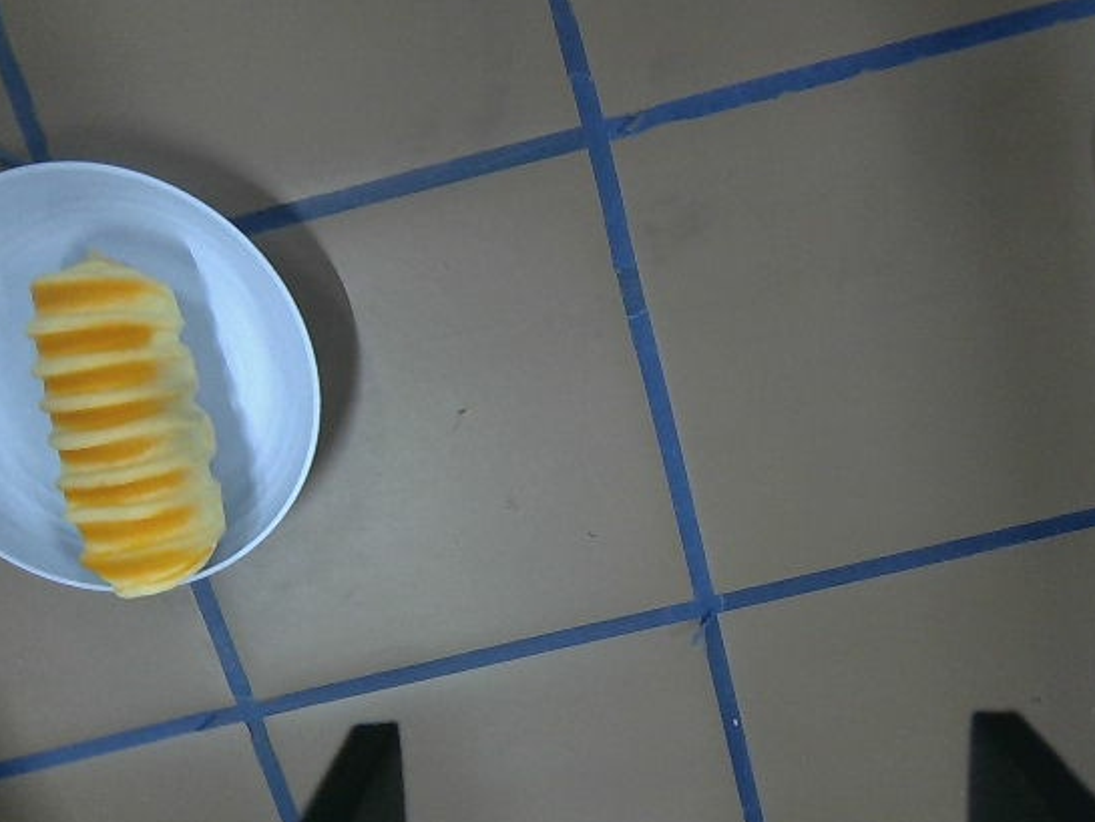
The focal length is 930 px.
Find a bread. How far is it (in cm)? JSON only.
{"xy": [127, 425], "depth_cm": 40.4}
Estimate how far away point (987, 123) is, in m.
0.420
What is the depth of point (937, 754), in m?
0.500
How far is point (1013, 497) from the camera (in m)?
0.464
